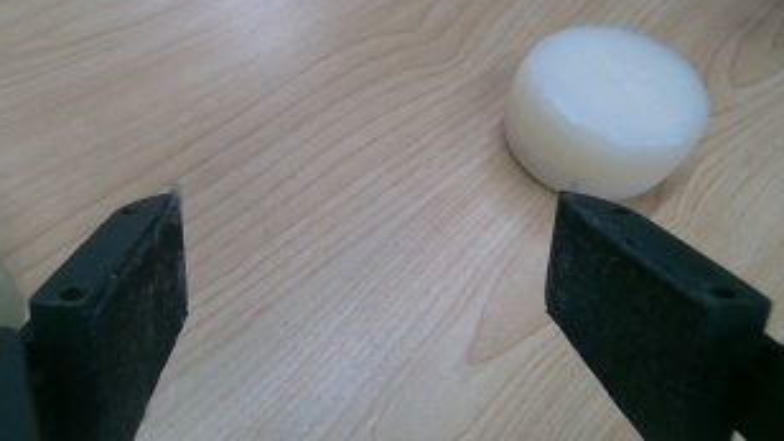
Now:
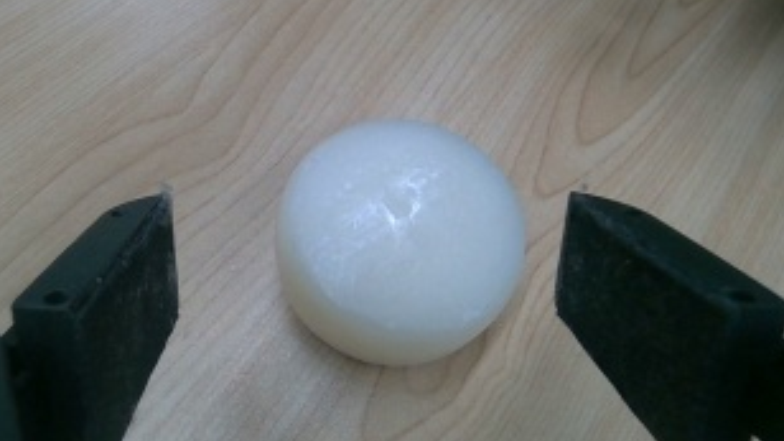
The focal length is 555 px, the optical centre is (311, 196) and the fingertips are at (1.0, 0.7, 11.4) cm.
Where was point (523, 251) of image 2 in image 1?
[707, 112]
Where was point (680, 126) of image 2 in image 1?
out of view
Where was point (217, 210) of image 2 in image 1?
[446, 93]
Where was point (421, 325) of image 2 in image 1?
[635, 141]
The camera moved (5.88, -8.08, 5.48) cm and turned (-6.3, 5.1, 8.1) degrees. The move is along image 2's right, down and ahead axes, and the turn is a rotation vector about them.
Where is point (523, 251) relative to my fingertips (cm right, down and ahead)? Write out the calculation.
Match in image 1: (707, 112)
Lens distortion: small
Without the rotation = (707, 112) rotated by (6.3, -5.1, -8.1) degrees = (627, 4)
Parallax in y = 4 − 251 = -247 px
Pixels from centre = 4 − 196 = -192 px
Depth = (focal length × move down − pixels from centre × move ahead) ÷ parallax = (555 × (-8.08) − (-192) × 5.48) ÷ (-247) = (-4484.4 − (-1052.16)) ÷ (-247) = -3432.24 ÷ (-247) = 13.9 cm
Right of the camera = (x − centre x) × depth ÷ focal length = (523 − 311) × 13.9 ÷ 555 = 5.3 cm
Down from the camera = (y − centre y) × depth ÷ focal length = (251 − 196) × 13.9 ÷ 555 = 1.4 cm
Offset = (right, down, depth) − fingertips = (5.3, 1.4, 13.9) − (1.0, 0.7, 11.4) = (4.3, 0.7, 2.5) cm
Would the fingertips close on that exact spot? no
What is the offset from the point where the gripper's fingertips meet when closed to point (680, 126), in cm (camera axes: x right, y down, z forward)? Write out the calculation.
Match in image 1: out of view, so can't triangulate
Depth ≈ 19.5 cm
Right of the camera = (x − centre x) × depth ÷ focal length = (680 − 311) × 19.5 ÷ 555 = 13.0 cm
Down from the camera = (y − centre y) × depth ÷ focal length = (126 − 196) × 19.5 ÷ 555 = -2.5 cm
Offset = (right, down, depth) − fingertips = (13.0, -2.5, 19.5) − (1.0, 0.7, 11.4) = (12.0, -3.2, 8.1) cm
Would the fingertips close on that exact spot? no
